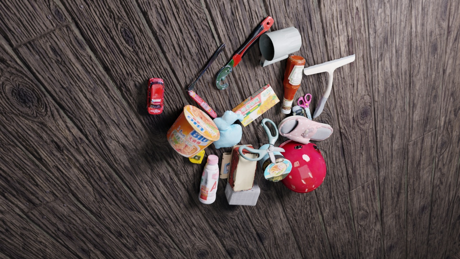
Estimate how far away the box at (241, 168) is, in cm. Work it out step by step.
Opposite edges: (239, 145), (233, 190)
Real size: about 16.7 cm
Size in the image = sqrt((239 - 233)^2 + (190 - 145)^2) = 45 px
Focal length: about 330 px
Depth = focal length * real size / size in the image = 330 * 16.7 / 45 = 122.5 cm
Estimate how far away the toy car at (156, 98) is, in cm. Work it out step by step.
Opposite edges: (156, 77), (154, 114)
Real size: about 11.3 cm
Size in the image = sqrt((156 - 154)^2 + (114 - 77)^2) = 37 px
Depth = focal length * real size / size in the image = 330 * 11.3 / 37 = 100.8 cm
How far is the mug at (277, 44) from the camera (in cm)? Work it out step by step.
Opposite edges: (260, 51), (301, 36)
Real size: about 13.6 cm
Size in the image = sqrt((301 - 260)^2 + (51 - 36)^2) = 44 px
Depth = focal length * real size / size in the image = 330 * 13.6 / 44 = 102.0 cm
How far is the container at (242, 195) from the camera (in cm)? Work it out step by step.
Opposite edges: (224, 191), (259, 194)
Real size: about 14.1 cm
Size in the image = sqrt((259 - 224)^2 + (194 - 191)^2) = 35 px
Depth = focal length * real size / size in the image = 330 * 14.1 / 35 = 132.9 cm
